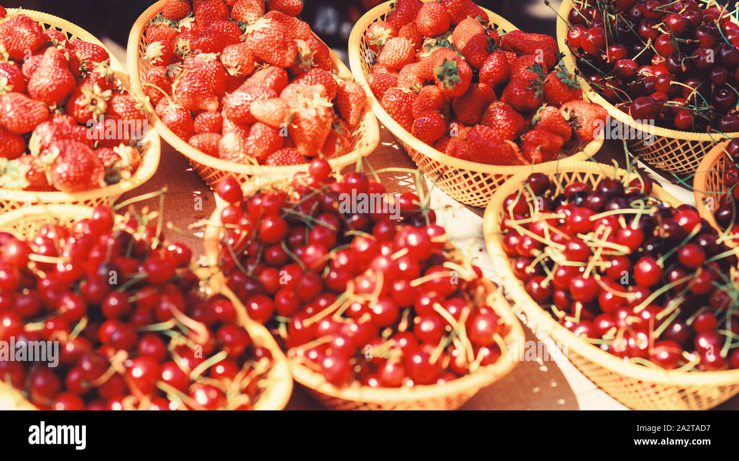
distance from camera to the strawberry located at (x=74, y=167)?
519 mm.
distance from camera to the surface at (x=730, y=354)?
480 mm.
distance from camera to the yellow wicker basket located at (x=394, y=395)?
441 mm.
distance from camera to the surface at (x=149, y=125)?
596 mm.
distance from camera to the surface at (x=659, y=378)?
467 mm.
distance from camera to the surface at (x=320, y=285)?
467 mm.
